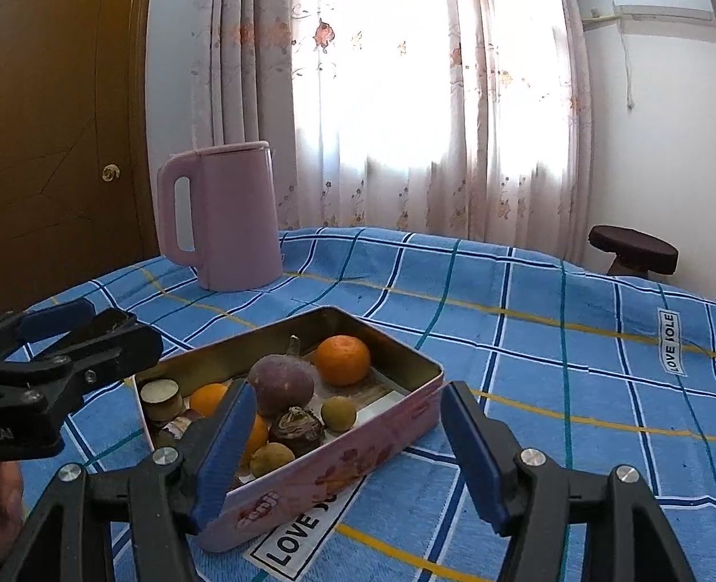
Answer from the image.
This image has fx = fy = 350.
(1) depth from camera for pixel [183, 125]
Solution: 86.6cm
(2) Find the depth of pixel [242, 398].
Solution: 10.3cm
(3) Give me the depth of pixel [346, 35].
Solution: 99.8cm
(4) I'd like the distance from the camera to pixel [88, 451].
Solution: 19.0cm
